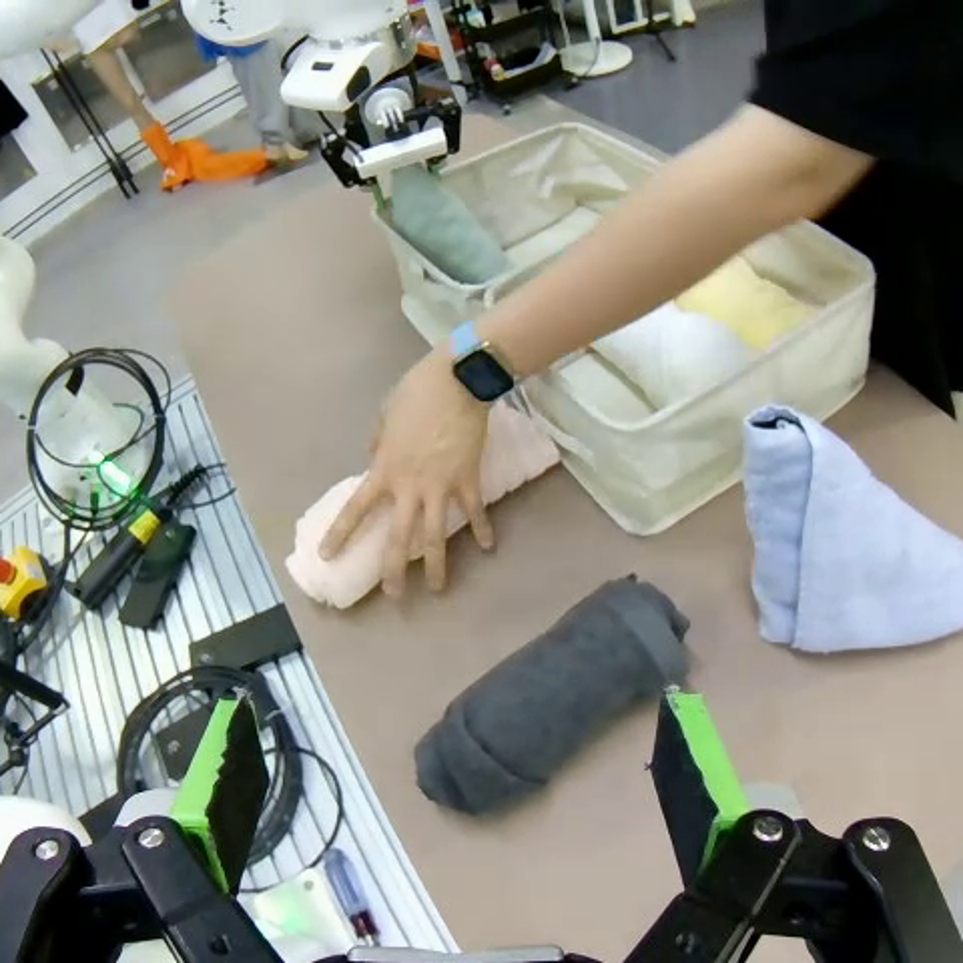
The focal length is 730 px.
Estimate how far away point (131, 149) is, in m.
3.602
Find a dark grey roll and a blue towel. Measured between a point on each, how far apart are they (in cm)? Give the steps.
Dark grey roll: at (508, 733), depth ≈ 45.0 cm
Blue towel: at (855, 572), depth ≈ 42.9 cm
Offset across the image ≈ 25.0 cm
Depth offset = 45.0 - 42.9 = 2.1 cm
Total distance = sqrt(offset across the image^2 + depth offset^2) = sqrt(25.0^2 + 2.1^2) = 25.1 cm
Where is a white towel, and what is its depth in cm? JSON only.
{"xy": [520, 452], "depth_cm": 61.8}
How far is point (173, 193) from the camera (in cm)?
333.9
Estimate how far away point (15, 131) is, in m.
3.150
